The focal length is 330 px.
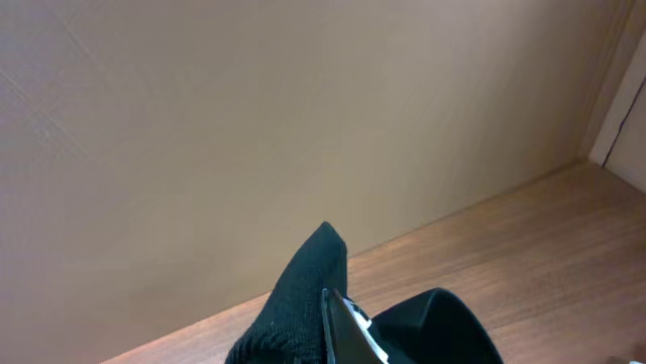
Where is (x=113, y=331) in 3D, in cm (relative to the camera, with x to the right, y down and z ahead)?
(-45.3, 32.9, 71.2)

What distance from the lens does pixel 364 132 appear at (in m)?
0.532

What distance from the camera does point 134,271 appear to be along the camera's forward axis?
60.7 cm

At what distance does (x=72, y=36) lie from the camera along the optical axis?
352 millimetres

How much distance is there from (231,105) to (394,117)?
25.3 cm

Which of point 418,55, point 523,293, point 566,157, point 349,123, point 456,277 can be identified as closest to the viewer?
point 418,55

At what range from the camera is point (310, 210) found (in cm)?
61.8

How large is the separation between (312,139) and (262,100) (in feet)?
0.334

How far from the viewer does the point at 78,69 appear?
14.70 inches

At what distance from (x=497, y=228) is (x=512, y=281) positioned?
12.1 cm

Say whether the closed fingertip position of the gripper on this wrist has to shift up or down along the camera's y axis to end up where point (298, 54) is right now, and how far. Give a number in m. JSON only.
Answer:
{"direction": "up", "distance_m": 0.199}

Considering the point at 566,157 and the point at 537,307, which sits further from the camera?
the point at 566,157

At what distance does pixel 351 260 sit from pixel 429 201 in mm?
216

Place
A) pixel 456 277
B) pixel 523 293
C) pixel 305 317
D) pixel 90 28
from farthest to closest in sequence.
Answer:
pixel 456 277, pixel 523 293, pixel 90 28, pixel 305 317

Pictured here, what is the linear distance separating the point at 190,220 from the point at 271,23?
350 millimetres

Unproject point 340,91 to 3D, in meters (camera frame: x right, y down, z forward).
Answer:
(0.030, -0.129, 0.472)

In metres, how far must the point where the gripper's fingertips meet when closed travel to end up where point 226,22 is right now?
0.375

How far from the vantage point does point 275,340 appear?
62 millimetres

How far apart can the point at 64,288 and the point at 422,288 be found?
67.2 cm

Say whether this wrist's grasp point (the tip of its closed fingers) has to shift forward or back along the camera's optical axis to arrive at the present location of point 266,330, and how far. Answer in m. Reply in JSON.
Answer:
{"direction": "back", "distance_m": 0.027}

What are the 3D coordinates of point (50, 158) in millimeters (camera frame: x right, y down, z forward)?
(-360, -31, 434)

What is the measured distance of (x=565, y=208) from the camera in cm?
65.7

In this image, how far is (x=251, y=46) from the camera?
15.86 inches

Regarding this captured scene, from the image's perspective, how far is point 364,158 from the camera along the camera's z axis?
0.566 metres

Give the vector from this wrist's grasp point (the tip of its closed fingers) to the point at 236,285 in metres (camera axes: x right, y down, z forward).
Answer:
(-0.181, 0.193, 0.617)

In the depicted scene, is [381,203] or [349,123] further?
[381,203]

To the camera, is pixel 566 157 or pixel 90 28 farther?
pixel 566 157
